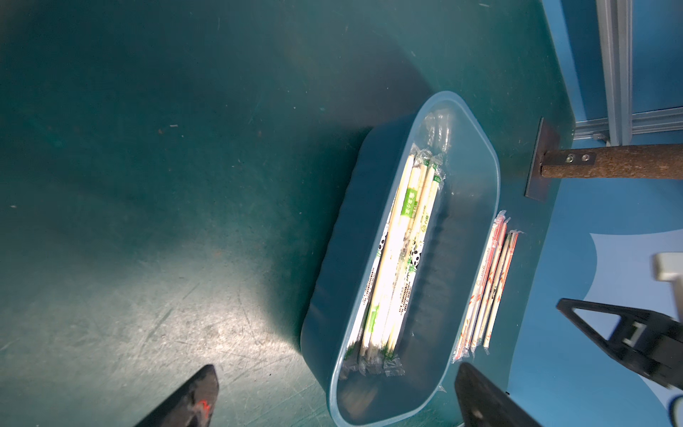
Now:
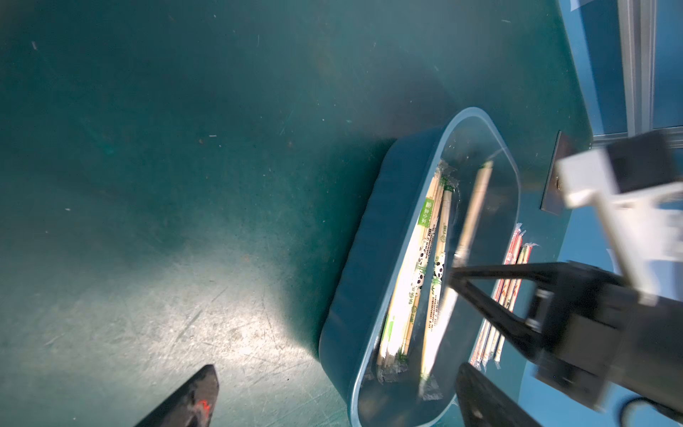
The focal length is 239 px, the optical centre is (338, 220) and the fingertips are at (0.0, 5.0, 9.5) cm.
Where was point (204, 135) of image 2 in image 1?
[164, 125]
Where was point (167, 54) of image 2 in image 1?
[117, 39]
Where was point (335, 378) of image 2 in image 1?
[317, 371]
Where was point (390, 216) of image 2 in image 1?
[365, 205]
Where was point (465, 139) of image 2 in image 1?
[442, 125]
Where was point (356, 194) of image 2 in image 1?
[333, 185]
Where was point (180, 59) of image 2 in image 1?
[133, 44]
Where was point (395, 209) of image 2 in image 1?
[370, 198]
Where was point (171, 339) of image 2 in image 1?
[140, 339]
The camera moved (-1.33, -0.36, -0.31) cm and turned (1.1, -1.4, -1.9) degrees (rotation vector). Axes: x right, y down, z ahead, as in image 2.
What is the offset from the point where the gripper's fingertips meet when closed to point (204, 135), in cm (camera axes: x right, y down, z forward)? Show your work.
In image 1: (164, 125)
Lens distortion: small
Without the rotation = (164, 125) rotated by (-1.1, 1.4, 1.9) degrees = (177, 126)
Parallax in x = 177 - 204 = -27 px
Pixels from centre = 177 - 338 = -161 px
Depth = (focal length · move right - pixels from centre · move ahead) / parallax = (239 · (-1.33) - (-161) · (-0.31)) / (-27) = (-317.87 - 49.91) / (-27) = -367.78 / (-27) = 13.6 cm
Right of the camera ≈ -7.6 cm
Down from the camera ≈ -4.5 cm
From the fingertips = (right, down, depth) - fingertips = (-7.6, -4.5, 13.6) - (0.0, 5.0, 9.5) = (-7.6, -9.5, 4.1) cm
Between the fingers? no
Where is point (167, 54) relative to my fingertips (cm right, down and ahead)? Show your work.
In image 1: (117, 39)
Lens distortion: small
Without the rotation = (117, 39) rotated by (-1.1, 1.4, 1.9) degrees = (136, 43)
Parallax in x = 136 - 167 = -31 px
Pixels from centre = 136 - 338 = -202 px
Depth = (focal length · move right - pixels from centre · move ahead) / parallax = (239 · (-1.33) - (-202) · (-0.31)) / (-31) = (-317.87 - 62.62) / (-31) = -380.49 / (-31) = 12.3 cm
Right of the camera ≈ -8.8 cm
Down from the camera ≈ -8.0 cm
From the fingertips = (right, down, depth) - fingertips = (-8.8, -8.0, 12.3) - (0.0, 5.0, 9.5) = (-8.8, -13.0, 2.8) cm
Between the fingers? no
